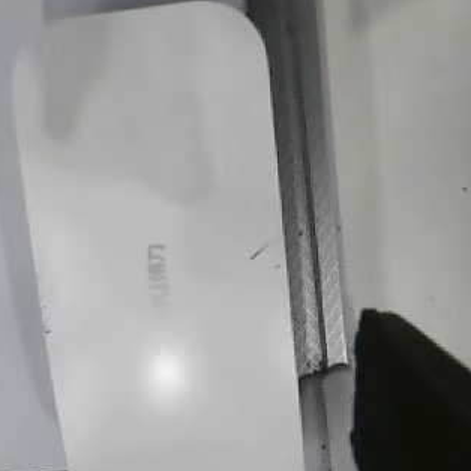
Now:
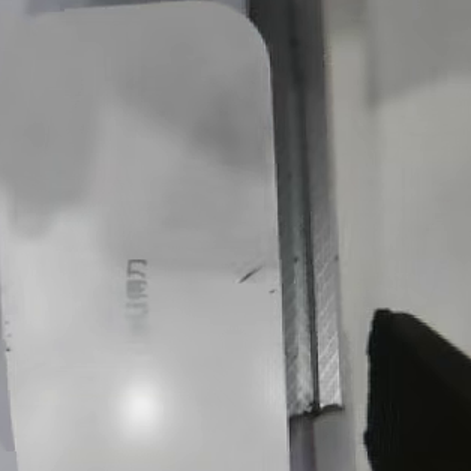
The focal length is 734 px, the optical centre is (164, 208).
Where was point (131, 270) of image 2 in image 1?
[151, 255]
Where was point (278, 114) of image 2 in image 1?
[278, 100]
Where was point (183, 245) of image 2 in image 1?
[197, 230]
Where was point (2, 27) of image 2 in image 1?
[17, 32]
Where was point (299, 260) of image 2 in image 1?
[303, 233]
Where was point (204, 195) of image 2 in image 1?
[214, 184]
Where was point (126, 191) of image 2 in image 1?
[143, 184]
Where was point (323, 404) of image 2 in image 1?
[330, 363]
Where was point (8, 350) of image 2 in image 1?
[47, 331]
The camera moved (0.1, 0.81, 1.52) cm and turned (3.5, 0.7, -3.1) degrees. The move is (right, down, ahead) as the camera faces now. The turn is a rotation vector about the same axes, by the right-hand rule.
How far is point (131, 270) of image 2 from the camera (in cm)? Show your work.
Match in image 1: (151, 255)
Lens distortion: small
With the camera's turn undone = (151, 255) rotated by (-3.5, -0.7, 3.1) degrees = (138, 299)
Shift in y = 299 - 270 = 29 px
Pixels from centre = 299 - 208 = 91 px
Depth = (focal length · move down - pixels from centre · move ahead) / shift = (734 · 0.81 - 91 · 1.52) / 29 = (594.54 - 138.32) / 29 = 456.22 / 29 = 15.7 cm
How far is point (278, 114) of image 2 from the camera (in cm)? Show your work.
Match in image 1: (278, 100)
Lens distortion: small
With the camera's turn undone = (278, 100) rotated by (-3.5, -0.7, 3.1) degrees = (273, 152)
Shift in y = 152 - 114 = 38 px
Pixels from centre = 152 - 208 = -56 px
Depth = (focal length · move down - pixels from centre · move ahead) / shift = (734 · 0.81 - (-56) · 1.52) / 38 = (594.54 - (-85.12)) / 38 = 679.66 / 38 = 17.9 cm
